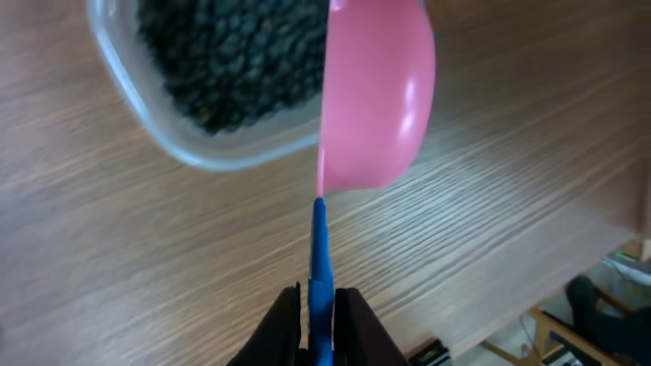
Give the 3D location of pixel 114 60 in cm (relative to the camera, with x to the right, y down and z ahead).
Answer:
(-9.0, -5.3, 14.2)

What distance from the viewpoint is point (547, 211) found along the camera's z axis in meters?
0.411

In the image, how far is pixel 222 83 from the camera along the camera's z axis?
0.194 metres

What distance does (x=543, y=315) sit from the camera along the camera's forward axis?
1.105 metres

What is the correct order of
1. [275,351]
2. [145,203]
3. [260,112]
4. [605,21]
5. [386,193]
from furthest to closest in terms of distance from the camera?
[605,21] > [386,193] > [145,203] > [260,112] > [275,351]

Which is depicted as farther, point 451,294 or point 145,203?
point 451,294

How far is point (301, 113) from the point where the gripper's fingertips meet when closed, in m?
0.146

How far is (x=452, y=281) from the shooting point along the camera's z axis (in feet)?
1.258

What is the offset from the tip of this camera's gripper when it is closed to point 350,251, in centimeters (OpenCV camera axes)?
(2.7, 3.1, 22.0)

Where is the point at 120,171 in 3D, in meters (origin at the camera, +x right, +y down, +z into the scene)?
(-0.136, -0.007, 0.221)

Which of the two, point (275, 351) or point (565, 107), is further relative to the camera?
point (565, 107)

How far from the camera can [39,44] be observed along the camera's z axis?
186 mm

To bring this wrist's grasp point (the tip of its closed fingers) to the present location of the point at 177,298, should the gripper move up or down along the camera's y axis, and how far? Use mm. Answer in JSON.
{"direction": "down", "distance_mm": 59}

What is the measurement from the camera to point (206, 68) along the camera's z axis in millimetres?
188

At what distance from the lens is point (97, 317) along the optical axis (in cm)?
24.5

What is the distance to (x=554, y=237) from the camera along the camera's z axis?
0.434 meters

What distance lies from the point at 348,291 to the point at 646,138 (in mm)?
563

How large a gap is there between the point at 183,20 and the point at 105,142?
0.098 meters

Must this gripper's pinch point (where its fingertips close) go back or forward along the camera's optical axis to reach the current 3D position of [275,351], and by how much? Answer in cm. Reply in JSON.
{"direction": "back", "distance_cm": 3.5}

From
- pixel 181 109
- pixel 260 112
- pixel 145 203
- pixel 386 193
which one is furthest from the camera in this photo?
pixel 386 193

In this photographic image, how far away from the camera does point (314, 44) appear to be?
0.677 ft

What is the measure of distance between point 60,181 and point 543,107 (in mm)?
438

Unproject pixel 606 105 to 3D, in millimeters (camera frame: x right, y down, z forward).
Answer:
(339, -92, 389)

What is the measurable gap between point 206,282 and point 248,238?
0.049 meters

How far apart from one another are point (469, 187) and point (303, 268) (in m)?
0.193

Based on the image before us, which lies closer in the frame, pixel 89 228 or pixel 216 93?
pixel 216 93

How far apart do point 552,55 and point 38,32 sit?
42.5 centimetres
